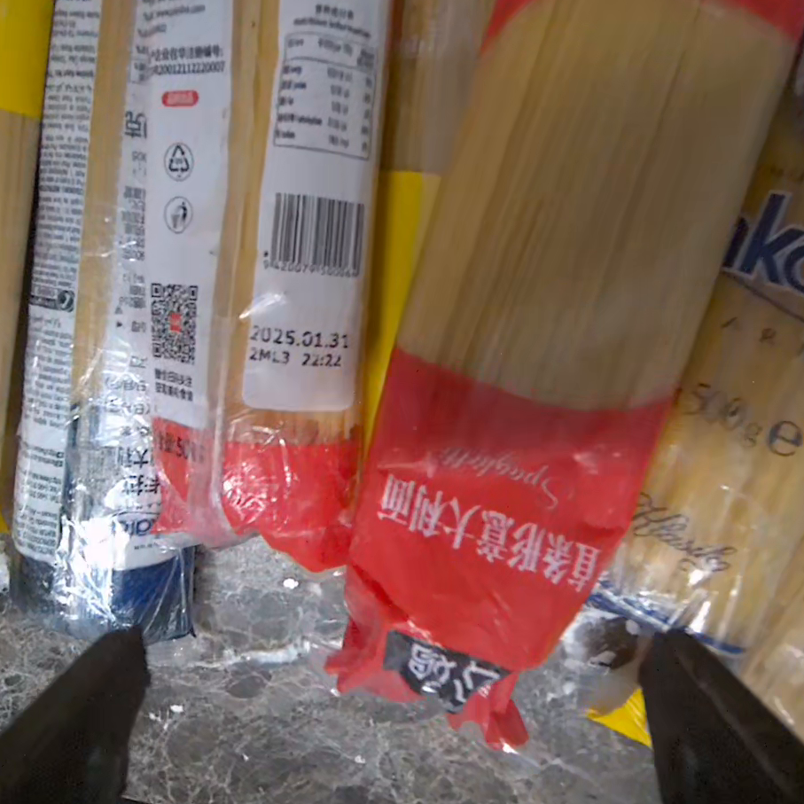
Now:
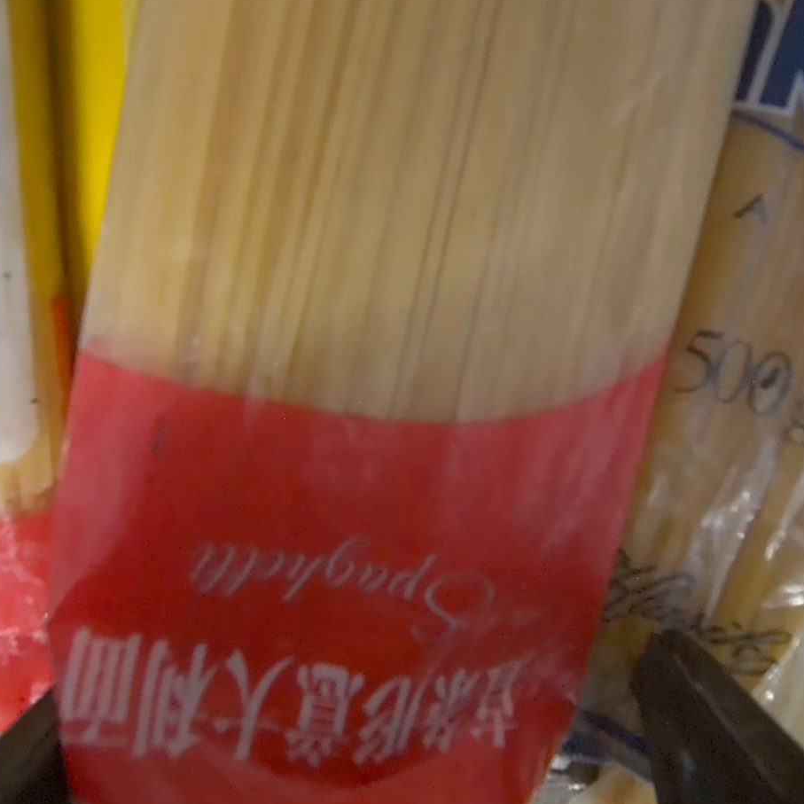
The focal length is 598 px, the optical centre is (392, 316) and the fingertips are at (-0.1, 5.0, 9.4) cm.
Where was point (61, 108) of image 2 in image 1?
[380, 234]
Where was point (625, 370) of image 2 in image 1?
[655, 395]
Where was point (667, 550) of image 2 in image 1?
[673, 500]
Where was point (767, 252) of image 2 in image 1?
[736, 346]
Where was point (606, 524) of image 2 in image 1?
[636, 468]
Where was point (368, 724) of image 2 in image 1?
[515, 544]
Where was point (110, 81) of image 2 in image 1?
[409, 225]
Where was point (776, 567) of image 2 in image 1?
[730, 513]
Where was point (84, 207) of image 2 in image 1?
[386, 284]
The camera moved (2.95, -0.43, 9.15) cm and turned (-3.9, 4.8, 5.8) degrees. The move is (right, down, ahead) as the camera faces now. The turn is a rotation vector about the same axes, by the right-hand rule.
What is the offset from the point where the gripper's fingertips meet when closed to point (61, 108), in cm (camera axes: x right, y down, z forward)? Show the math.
Match in image 1: (380, 234)
Lens distortion: small
Without the rotation = (380, 234) rotated by (3.9, -4.8, -5.8) degrees = (319, 196)
Parallax in x = 319 − 61 = 258 px
Pixels from centre = 319 − 392 = -73 px
Depth = (focal length × move right − pixels from centre × move ahead) ÷ parallax = (598 × 2.95 − (-73) × 9.15) ÷ 258 = (1764.1 − (-667.95)) ÷ 258 = 2432.05 ÷ 258 = 9.4 cm
Right of the camera ≈ -5.2 cm
Down from the camera ≈ -3.1 cm
Offset = (right, down, depth) − fingertips = (-5.2, -3.1, 9.4) − (-0.1, 5.0, 9.4) = (-5.1, -8.1, 0.0) cm
Between the fingers? no
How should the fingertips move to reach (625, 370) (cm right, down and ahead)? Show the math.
Match in image 1: (655, 395)
Lens distortion: small, but non-square pixels can throw off triangulation
Depth ≈ 7.9 cm
Right of the camera = (x − centre x) × depth ÷ focal length = (625 − 392) × 7.9 ÷ 598 = 3.1 cm
Down from the camera = (y − centre y) × depth ÷ focal length = (370 − 316) × 7.9 ÷ 598 = 0.7 cm
Offset = (right, down, depth) − fingertips = (3.1, 0.7, 7.9) − (-0.1, 5.0, 9.4) = (3.2, -4.3, -1.5) cm
Between the fingers? no
